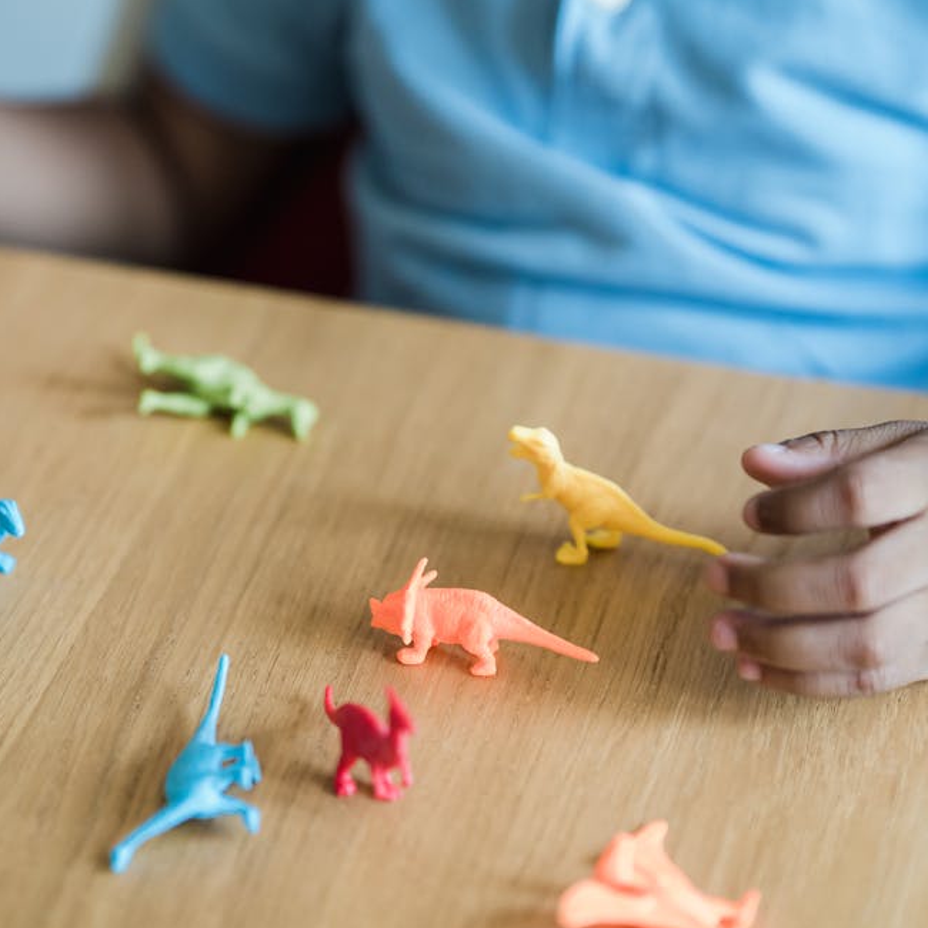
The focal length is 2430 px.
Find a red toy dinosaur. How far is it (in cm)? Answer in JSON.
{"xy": [459, 623], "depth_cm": 50.8}
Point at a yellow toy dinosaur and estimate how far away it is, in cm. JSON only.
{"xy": [590, 501], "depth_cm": 52.7}
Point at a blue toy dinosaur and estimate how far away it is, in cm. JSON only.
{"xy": [202, 780], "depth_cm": 47.3}
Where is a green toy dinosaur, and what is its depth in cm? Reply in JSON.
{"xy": [219, 391], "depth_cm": 57.3}
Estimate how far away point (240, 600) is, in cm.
52.6
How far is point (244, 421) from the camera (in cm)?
57.0
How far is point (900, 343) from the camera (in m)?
0.67
